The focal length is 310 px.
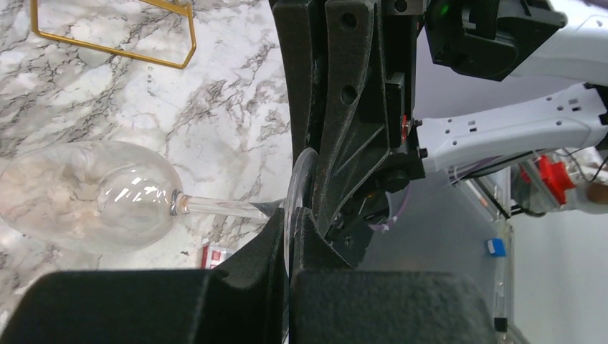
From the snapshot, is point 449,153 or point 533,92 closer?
point 449,153

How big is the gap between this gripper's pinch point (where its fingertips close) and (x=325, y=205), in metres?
0.030

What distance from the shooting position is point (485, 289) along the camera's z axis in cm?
68.8

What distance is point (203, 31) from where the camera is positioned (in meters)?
0.454

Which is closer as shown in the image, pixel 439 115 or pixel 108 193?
pixel 108 193

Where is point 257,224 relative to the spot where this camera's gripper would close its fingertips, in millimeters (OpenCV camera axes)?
(-56, 45, 253)

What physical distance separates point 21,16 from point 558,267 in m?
2.761

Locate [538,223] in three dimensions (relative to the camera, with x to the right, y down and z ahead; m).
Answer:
(1.772, 0.371, 2.354)

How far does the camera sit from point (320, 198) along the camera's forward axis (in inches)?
6.56

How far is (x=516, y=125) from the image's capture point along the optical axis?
367mm

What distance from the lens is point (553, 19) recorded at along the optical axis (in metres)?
0.219

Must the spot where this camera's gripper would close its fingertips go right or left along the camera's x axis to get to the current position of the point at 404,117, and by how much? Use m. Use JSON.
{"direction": "right", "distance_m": 0.068}

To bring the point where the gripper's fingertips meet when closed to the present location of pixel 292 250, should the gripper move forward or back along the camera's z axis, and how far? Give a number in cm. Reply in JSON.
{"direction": "back", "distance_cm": 5.6}

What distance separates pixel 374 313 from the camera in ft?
0.101

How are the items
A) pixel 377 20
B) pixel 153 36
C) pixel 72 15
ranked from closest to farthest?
pixel 377 20, pixel 72 15, pixel 153 36

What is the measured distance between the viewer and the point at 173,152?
14.44 inches

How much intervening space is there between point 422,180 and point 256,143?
0.407m

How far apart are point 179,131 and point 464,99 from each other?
58.7 centimetres

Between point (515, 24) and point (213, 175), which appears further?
point (213, 175)

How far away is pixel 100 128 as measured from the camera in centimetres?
32.6

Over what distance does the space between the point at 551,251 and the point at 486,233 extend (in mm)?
1913

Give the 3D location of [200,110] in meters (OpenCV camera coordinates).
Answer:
(-0.140, -0.085, 0.407)

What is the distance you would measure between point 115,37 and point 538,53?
0.438 m

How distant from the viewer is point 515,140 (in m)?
0.369

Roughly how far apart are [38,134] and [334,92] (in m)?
0.302

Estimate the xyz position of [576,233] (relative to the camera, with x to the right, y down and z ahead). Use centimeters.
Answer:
(187.4, 40.6, 213.2)

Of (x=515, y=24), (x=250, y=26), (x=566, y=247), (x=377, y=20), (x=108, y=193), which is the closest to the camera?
(x=377, y=20)
